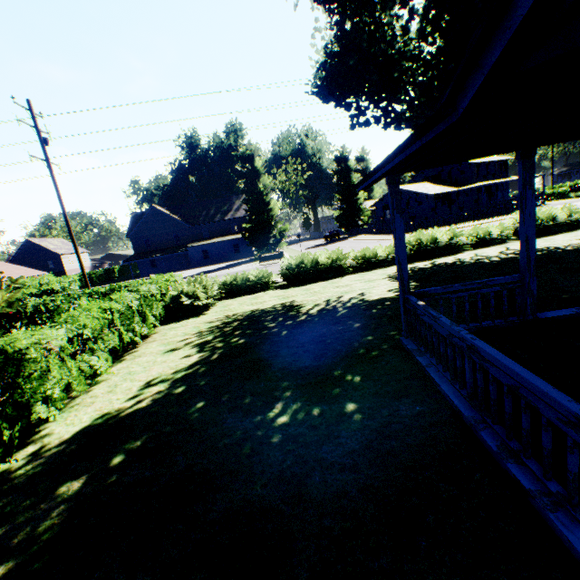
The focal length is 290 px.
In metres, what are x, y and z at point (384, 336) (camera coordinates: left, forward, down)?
(-2.32, 7.11, 1.14)

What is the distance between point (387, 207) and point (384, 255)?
34844mm

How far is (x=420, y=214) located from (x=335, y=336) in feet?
135

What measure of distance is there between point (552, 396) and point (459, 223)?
3804cm

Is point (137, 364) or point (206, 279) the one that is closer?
point (137, 364)

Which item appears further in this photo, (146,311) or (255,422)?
(146,311)

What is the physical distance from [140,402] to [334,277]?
11.8m

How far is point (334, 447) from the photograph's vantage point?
3.89 metres

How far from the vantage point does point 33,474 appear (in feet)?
14.6

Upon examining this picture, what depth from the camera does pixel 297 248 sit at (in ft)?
155

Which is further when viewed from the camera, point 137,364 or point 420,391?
point 137,364

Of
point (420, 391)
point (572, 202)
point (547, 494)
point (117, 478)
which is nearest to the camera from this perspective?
point (547, 494)

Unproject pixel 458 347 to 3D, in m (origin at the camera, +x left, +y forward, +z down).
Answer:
(-2.37, 4.09, 0.81)

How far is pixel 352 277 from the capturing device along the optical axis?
1508cm

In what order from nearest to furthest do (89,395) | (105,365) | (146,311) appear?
(89,395) → (105,365) → (146,311)

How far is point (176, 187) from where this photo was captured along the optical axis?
62.9 meters

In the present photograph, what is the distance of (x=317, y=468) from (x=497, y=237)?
1898 cm

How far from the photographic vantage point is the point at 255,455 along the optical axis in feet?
13.1

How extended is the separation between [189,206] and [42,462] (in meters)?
54.3

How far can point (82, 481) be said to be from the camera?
4117 millimetres

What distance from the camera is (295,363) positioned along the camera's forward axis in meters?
6.54

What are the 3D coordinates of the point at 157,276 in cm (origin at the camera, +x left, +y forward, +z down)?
(694, 1516, -69)

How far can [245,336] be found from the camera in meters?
9.00
